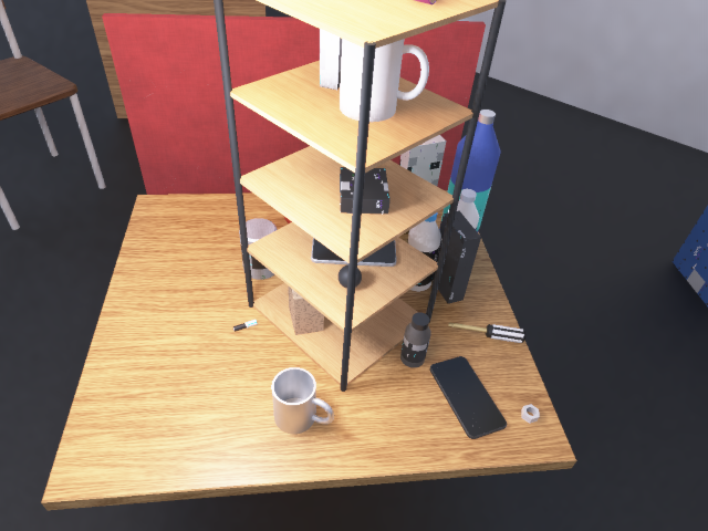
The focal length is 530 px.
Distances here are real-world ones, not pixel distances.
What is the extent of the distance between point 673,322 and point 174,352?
5.843 ft

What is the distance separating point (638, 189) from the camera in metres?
2.570

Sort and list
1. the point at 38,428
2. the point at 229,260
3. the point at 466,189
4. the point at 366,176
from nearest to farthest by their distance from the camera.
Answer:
the point at 366,176 → the point at 466,189 → the point at 229,260 → the point at 38,428

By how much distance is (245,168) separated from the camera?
1.401 meters

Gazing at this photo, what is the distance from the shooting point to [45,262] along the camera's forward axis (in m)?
1.983

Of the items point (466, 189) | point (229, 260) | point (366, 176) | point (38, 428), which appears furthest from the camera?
point (38, 428)

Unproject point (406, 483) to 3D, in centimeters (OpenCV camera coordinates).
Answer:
(14.2, 59.3, 145.0)

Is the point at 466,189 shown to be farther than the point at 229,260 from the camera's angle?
No

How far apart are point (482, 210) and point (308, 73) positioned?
53.0 centimetres

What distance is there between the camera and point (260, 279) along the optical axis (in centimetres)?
110.2

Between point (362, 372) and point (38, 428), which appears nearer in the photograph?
point (362, 372)

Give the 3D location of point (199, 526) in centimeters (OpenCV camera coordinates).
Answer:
(-38.7, 65.3, 134.0)

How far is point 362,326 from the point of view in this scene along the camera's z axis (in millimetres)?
1022

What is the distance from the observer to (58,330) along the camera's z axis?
1759 millimetres

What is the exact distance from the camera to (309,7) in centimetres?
58.8

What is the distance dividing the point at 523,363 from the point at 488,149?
418mm

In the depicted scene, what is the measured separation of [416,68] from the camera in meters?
1.262

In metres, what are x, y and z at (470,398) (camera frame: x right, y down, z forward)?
(0.200, 0.229, 0.918)

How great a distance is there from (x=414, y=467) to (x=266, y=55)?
0.919m

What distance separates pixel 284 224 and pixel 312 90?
1.687ft

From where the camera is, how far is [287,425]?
2.767ft

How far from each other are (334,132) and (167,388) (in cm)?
52.9

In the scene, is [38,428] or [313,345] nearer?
[313,345]
